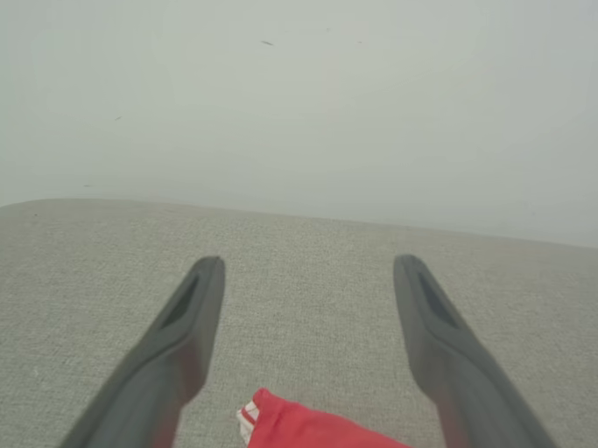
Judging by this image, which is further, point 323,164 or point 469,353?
point 323,164

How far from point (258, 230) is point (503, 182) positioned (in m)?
0.383

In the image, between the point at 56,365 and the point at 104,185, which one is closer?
the point at 56,365

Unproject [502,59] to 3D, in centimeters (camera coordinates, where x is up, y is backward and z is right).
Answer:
(21.3, -53.9, 26.0)

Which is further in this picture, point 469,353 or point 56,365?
point 56,365

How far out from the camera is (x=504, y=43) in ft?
1.740

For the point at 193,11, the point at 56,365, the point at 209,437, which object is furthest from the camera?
the point at 193,11

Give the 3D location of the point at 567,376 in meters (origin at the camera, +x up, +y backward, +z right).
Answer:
(-0.105, -0.280, 0.185)

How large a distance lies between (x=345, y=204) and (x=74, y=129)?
413mm

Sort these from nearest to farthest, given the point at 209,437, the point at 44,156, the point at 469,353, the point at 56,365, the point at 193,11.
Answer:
the point at 469,353 → the point at 209,437 → the point at 56,365 → the point at 193,11 → the point at 44,156

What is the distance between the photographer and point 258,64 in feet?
1.886

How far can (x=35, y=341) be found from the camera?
0.957 feet

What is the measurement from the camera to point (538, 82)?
0.547m

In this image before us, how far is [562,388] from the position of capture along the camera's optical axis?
0.270 meters

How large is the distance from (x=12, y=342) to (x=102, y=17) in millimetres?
450

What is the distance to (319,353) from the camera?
29.1cm

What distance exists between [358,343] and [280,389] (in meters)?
0.067

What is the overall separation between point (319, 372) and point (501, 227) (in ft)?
1.591

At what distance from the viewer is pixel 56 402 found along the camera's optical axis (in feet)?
0.820

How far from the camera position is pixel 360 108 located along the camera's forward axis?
1.923 feet

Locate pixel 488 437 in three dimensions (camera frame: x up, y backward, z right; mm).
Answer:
(-31, -60, 28)

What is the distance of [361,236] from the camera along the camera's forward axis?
1.481 feet

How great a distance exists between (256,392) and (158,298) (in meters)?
0.125
